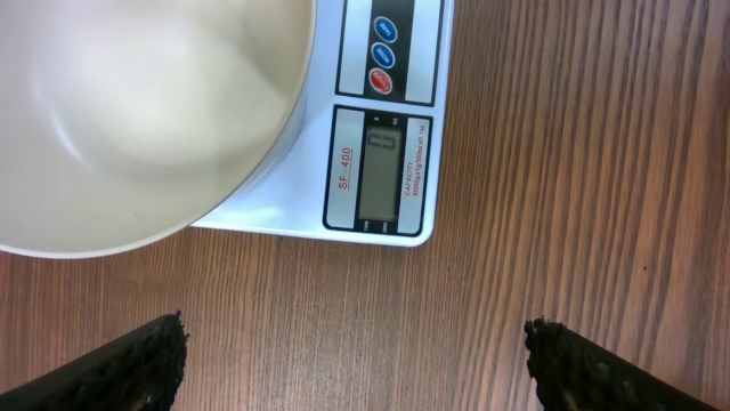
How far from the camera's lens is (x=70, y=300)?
22.7cm

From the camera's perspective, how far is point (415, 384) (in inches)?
8.89

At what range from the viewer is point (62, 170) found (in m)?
0.164

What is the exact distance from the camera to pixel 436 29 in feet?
0.673

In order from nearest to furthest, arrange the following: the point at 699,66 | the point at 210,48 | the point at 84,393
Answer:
the point at 84,393 < the point at 210,48 < the point at 699,66

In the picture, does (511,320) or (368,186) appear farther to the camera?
(511,320)

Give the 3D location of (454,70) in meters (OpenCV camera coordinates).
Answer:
(0.053, -0.082, 0.222)

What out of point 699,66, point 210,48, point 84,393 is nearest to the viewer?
point 84,393

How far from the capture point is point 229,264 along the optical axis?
0.225m

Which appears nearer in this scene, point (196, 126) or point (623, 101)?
point (196, 126)

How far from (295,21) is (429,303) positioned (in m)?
0.168

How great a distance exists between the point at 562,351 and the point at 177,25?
212mm

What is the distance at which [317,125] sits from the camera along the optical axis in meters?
0.199

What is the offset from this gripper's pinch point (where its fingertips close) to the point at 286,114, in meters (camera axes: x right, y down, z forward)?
(-0.025, -0.064, 0.026)

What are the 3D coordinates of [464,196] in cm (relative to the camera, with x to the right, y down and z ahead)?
(5.9, -0.6, 22.3)

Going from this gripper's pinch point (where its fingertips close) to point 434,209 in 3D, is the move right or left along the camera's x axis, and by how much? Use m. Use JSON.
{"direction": "right", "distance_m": 0.039}

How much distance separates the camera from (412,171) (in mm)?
206

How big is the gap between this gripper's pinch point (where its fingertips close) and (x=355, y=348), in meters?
0.141

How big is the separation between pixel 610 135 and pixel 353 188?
16.0 cm

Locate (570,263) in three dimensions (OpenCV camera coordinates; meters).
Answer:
(0.124, 0.034, 0.223)

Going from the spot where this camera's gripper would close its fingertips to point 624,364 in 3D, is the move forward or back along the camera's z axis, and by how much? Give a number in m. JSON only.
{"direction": "back", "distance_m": 0.024}

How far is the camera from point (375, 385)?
22.6cm

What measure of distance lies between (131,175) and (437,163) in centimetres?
15.7

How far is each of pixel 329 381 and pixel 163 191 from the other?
0.477 ft

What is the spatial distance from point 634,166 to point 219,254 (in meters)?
0.258

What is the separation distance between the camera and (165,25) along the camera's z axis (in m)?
0.184
